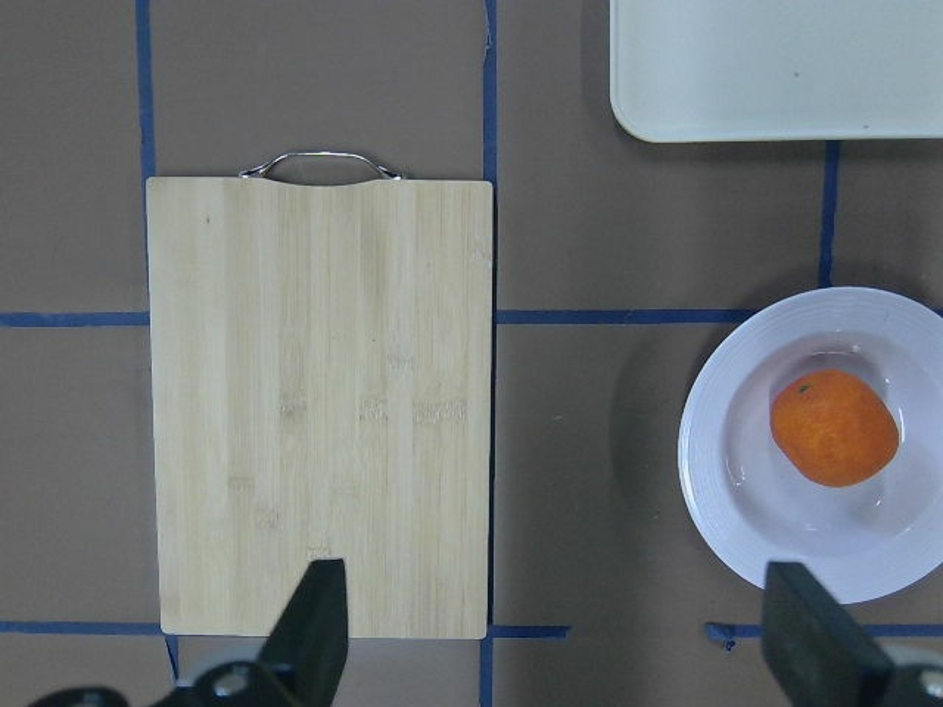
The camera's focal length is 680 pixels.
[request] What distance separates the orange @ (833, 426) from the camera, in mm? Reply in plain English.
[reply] Along the camera's viewing axis, the orange @ (833, 426) is 434 millimetres out.
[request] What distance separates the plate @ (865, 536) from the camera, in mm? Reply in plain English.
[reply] Along the camera's viewing axis, the plate @ (865, 536) is 497 millimetres out.
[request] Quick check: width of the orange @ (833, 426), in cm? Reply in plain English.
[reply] Measured across, the orange @ (833, 426) comes to 6.8 centimetres.
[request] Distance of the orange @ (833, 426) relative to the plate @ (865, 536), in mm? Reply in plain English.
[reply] The plate @ (865, 536) and the orange @ (833, 426) sit about 121 millimetres from each other.
